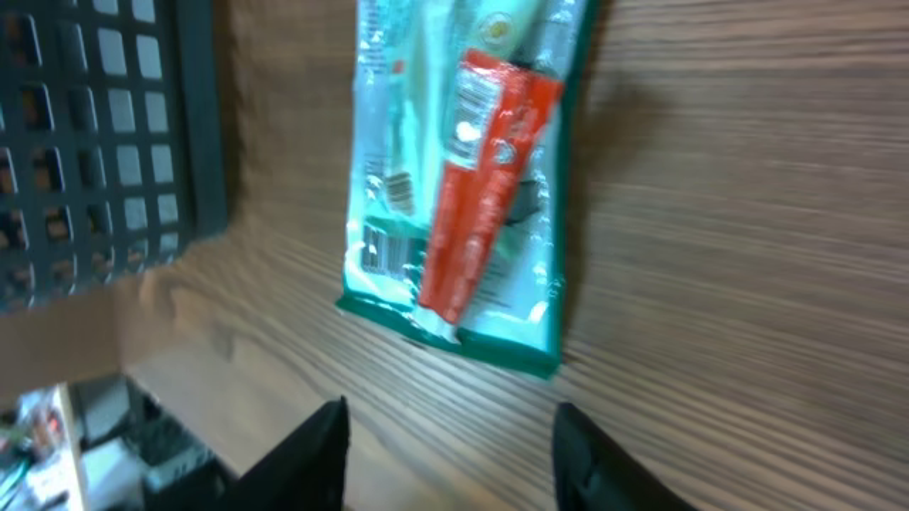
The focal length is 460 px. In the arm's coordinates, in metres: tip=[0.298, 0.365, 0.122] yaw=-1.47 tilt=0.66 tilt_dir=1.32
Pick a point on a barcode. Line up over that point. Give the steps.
Barcode: at (477, 90)
Going straight down, the gripper lands at: (630, 283)
Gap right in the picture ≈ -0.035 m
Gap up in the picture ≈ 0.074 m
Picture right, in the arm's axes = (cos(yaw), sin(yaw)) = (cos(-1.47), sin(-1.47)) = (0.101, -0.995)
Picture up, in the arm's axes = (-sin(yaw), cos(yaw)) = (0.995, 0.101)
Move = gap right × picture right + gap up × picture up = -0.035 × (0.101, -0.995) + 0.074 × (0.995, 0.101) = (0.070, 0.042) m
New position = tip + move = (0.298, 0.365) + (0.070, 0.042) = (0.368, 0.407) m
Distance to move = √(0.070² + 0.042²) = 0.082 m
Lined up before the move (within 0.02 m)? 0.082 ≥ 0.02, so no
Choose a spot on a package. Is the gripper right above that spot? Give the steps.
Package: at (418, 36)
Going straight down, the gripper lands at: (630, 283)
Gap right in the picture ≈ -0.074 m
Gap up in the picture ≈ 0.098 m
Picture right, in the arm's axes = (cos(yaw), sin(yaw)) = (cos(-1.47), sin(-1.47)) = (0.101, -0.995)
Picture up, in the arm's axes = (-sin(yaw), cos(yaw)) = (0.995, 0.101)
Move = gap right × picture right + gap up × picture up = -0.074 × (0.101, -0.995) + 0.098 × (0.995, 0.101) = (0.090, 0.084) m
New position = tip + move = (0.298, 0.365) + (0.090, 0.084) = (0.388, 0.449) m
Distance to move = √(0.090² + 0.084²) = 0.123 m
Lined up (within 0.02 m)? 0.123 ≥ 0.02, so no
